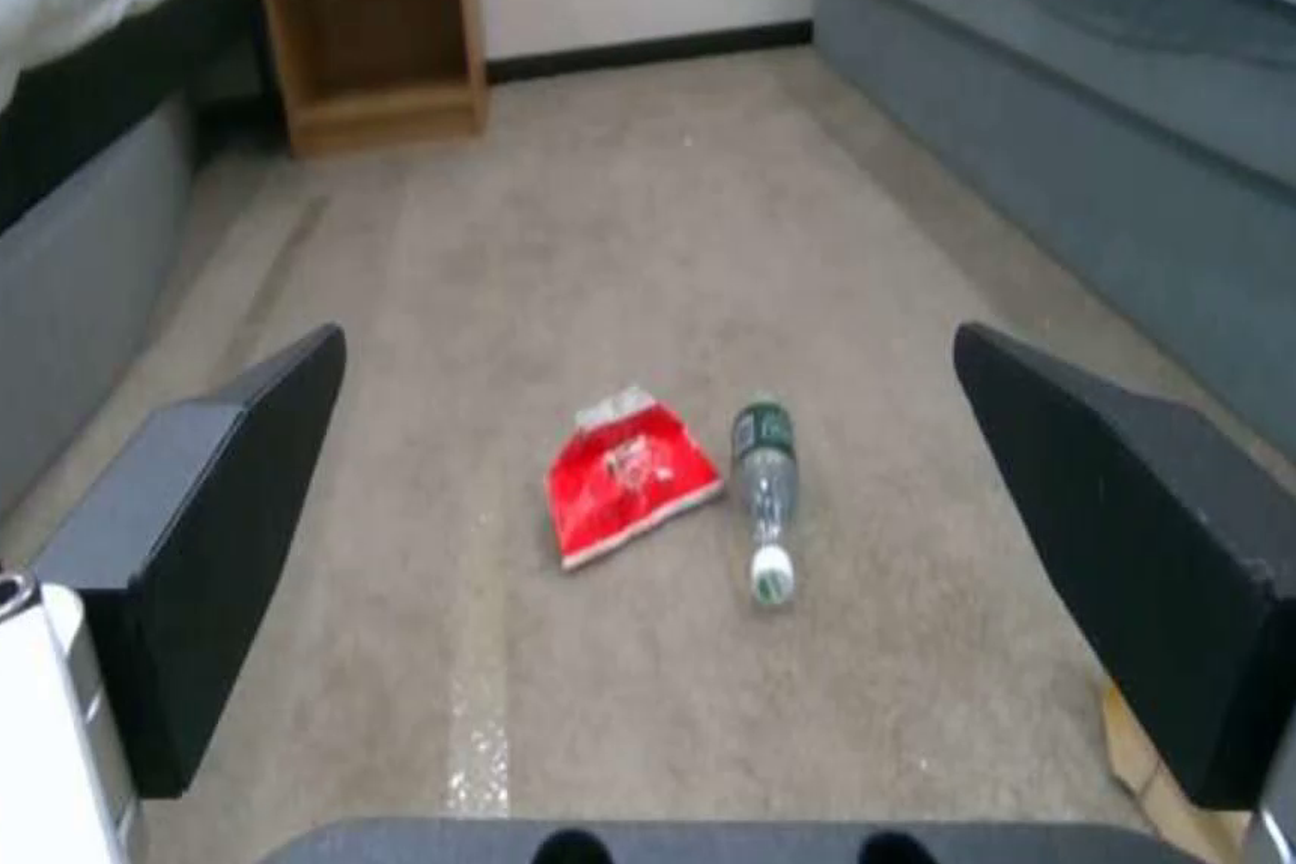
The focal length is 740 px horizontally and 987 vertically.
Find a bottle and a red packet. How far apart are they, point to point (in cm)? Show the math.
Bottle: pixel (762, 434), depth ~ 65.1 cm
Red packet: pixel (632, 467), depth ~ 67.3 cm
Offset in the image plane ~ 11.6 cm
Depth offset = 67.3 - 65.1 = 2.2 cm
Distance = sqrt(offset in the image plane**2 + depth offset**2) = sqrt(11.6**2 + 2.2**2) = 11.8 cm
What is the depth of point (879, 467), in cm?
70.1
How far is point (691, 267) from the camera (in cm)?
103.7
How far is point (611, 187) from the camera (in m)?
1.28
